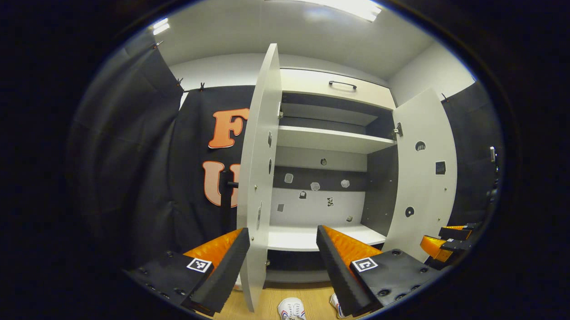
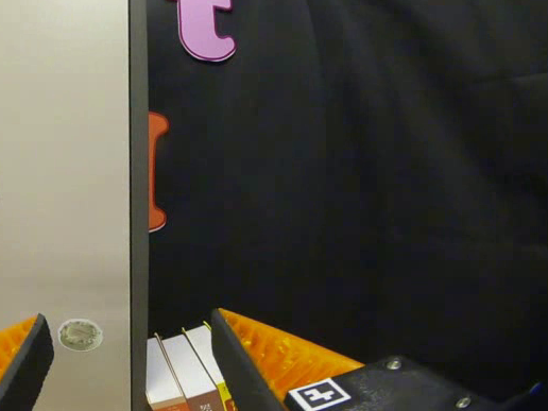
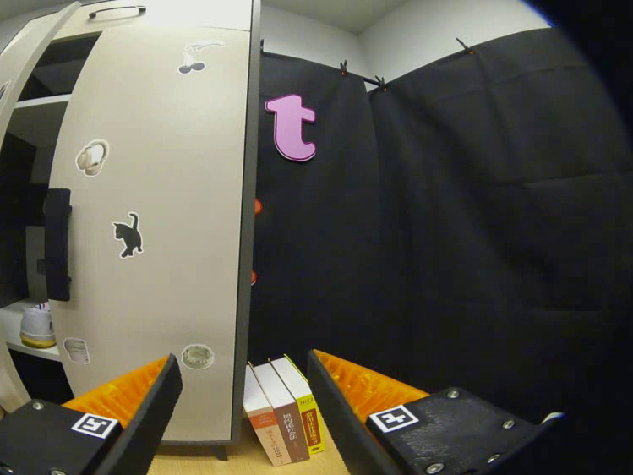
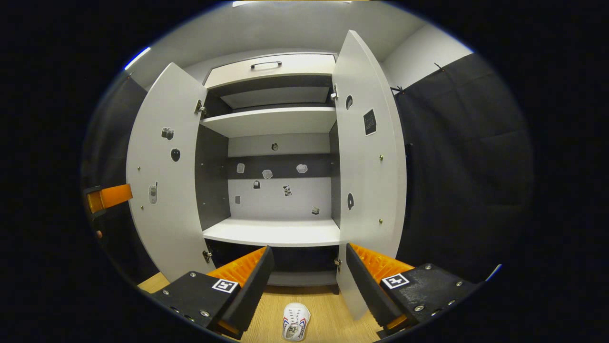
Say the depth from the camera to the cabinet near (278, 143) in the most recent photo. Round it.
about 27 inches
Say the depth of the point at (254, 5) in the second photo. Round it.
about 33 inches
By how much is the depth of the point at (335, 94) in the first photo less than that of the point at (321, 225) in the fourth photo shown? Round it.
3 inches
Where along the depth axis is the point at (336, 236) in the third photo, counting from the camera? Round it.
about 37 inches
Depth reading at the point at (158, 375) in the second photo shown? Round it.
about 15 inches
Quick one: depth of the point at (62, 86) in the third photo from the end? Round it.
about 9 inches
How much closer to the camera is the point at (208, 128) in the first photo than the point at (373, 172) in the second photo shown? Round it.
5 inches
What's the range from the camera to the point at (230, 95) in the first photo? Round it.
about 34 inches
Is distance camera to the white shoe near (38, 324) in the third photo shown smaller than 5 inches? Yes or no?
no
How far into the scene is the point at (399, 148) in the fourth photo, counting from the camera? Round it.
about 6 inches
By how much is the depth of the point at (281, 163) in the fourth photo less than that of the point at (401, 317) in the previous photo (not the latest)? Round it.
11 inches
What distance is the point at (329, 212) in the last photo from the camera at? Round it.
about 27 inches
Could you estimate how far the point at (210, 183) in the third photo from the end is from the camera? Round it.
about 31 inches
